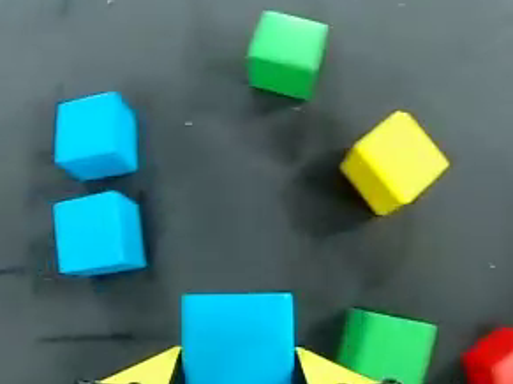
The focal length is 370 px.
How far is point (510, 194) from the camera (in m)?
0.165
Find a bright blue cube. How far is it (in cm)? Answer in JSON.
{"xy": [237, 347], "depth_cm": 9.9}
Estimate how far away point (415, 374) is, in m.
0.124
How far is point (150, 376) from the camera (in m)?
0.086
